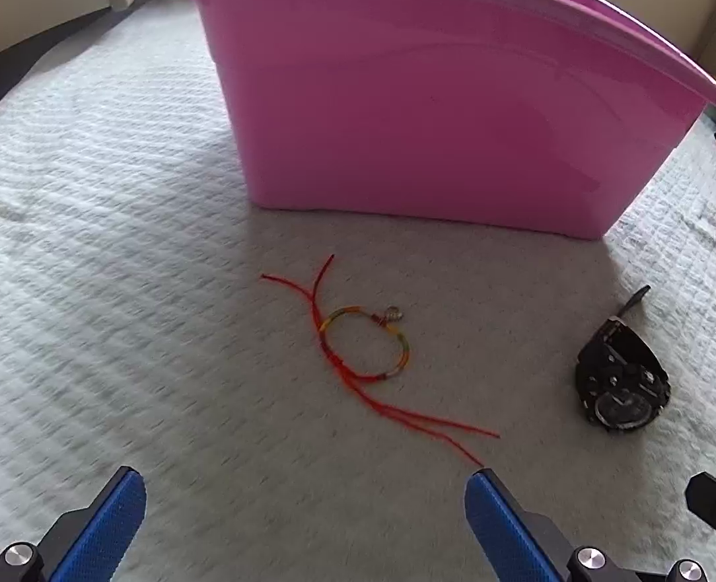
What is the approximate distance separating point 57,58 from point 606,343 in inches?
35.92

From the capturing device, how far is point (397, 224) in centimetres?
29.0

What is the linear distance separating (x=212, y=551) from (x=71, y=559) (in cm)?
12.3

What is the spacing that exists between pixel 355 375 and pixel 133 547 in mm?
150

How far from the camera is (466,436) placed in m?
0.20

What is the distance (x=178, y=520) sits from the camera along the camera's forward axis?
0.525 ft

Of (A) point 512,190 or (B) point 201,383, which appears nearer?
(B) point 201,383

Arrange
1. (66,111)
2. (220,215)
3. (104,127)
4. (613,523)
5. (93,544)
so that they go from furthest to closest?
(66,111) > (104,127) > (220,215) > (613,523) > (93,544)

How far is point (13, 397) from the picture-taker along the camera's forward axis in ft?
0.60

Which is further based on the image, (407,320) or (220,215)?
(220,215)

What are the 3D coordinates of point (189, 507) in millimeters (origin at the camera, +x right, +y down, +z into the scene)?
(-81, 104, 165)

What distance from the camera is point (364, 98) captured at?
0.20m

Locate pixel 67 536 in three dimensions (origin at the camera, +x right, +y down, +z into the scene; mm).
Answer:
(-62, 51, 58)

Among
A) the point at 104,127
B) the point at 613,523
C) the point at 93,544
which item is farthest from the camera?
the point at 104,127

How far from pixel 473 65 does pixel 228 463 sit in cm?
23.9

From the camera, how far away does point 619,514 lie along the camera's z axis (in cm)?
18.0

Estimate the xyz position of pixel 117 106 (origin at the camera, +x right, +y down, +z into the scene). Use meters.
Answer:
(-0.271, -0.235, 0.387)

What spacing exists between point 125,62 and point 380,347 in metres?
0.58

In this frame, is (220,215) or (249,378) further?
(220,215)

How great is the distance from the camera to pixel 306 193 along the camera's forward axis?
273 millimetres

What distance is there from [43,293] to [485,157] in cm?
31.7

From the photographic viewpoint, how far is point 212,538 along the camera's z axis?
0.517 feet

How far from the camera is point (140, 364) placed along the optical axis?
20.8 cm
